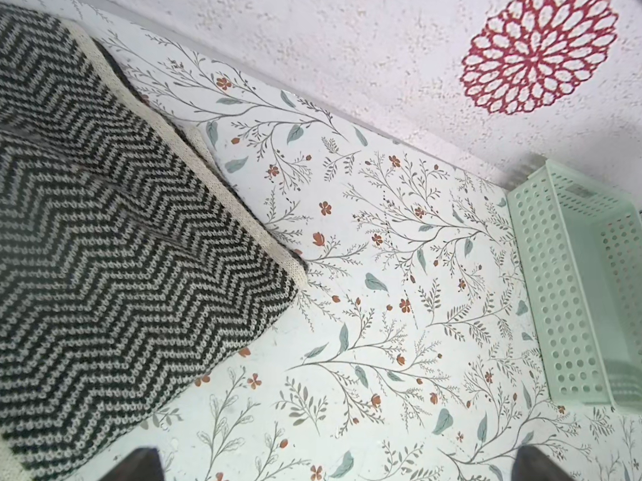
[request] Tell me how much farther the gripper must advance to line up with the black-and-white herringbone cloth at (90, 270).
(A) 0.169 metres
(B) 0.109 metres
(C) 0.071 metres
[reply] (A) 0.169 metres
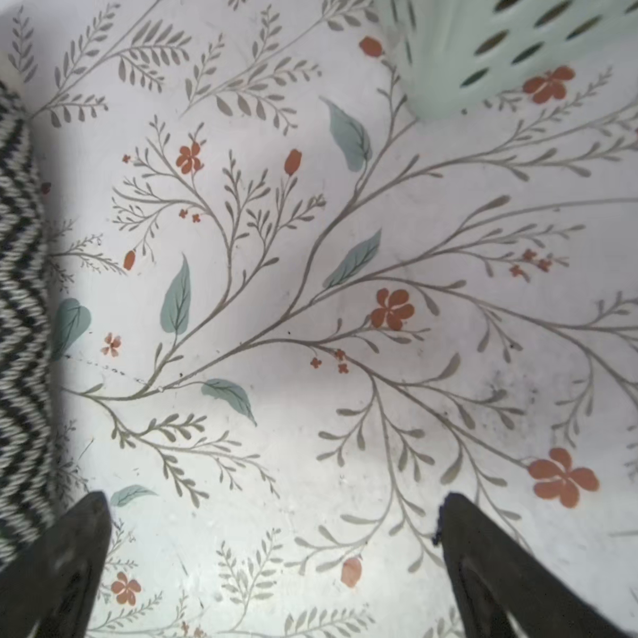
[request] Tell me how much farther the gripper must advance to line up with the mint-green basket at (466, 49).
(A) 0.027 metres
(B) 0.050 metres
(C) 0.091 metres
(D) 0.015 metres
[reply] (B) 0.050 metres
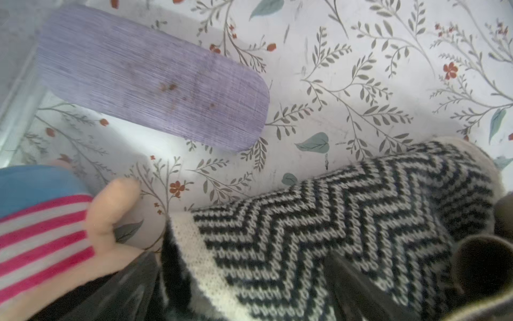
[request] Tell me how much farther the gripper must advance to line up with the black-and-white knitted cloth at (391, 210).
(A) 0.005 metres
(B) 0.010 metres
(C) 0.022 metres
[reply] (C) 0.022 metres
